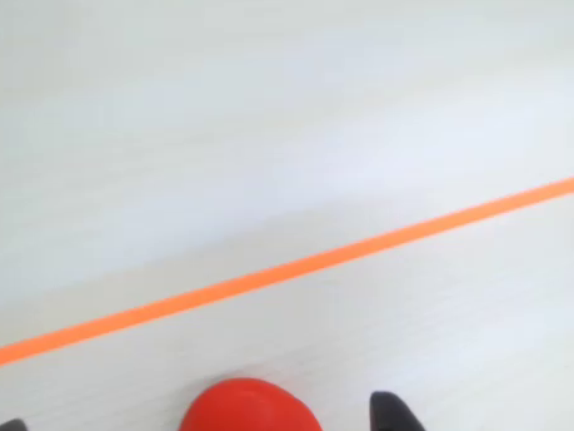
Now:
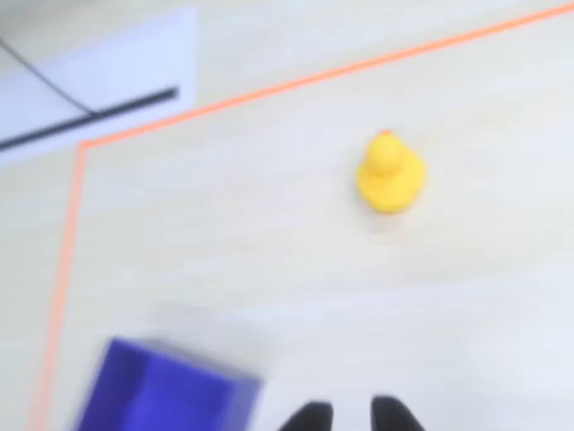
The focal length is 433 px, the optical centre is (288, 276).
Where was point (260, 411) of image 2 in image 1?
out of view
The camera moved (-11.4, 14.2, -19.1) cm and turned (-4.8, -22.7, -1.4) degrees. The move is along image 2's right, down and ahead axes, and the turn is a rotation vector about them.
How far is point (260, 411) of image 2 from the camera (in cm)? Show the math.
Match in image 1: out of view, so can't triangulate
Estimated depth ~ 32.0 cm
